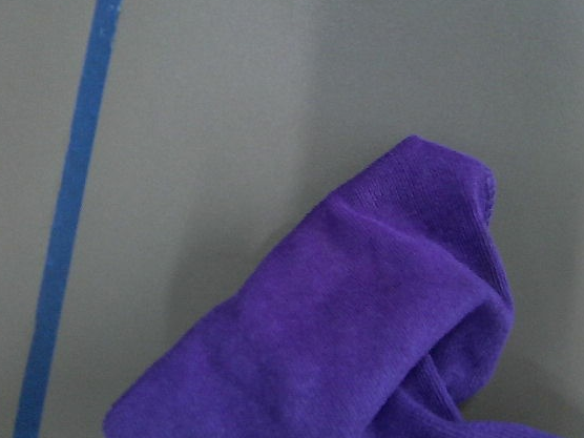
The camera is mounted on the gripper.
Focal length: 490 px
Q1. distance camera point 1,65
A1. 19.5 cm

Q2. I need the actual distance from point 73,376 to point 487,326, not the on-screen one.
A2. 16.2 cm

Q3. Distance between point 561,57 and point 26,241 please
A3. 22.7 cm

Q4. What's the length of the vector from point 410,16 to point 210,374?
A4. 15.3 cm

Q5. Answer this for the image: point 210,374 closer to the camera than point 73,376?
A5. yes

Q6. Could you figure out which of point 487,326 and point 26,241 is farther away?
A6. point 26,241

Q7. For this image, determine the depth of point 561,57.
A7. 19.2 cm

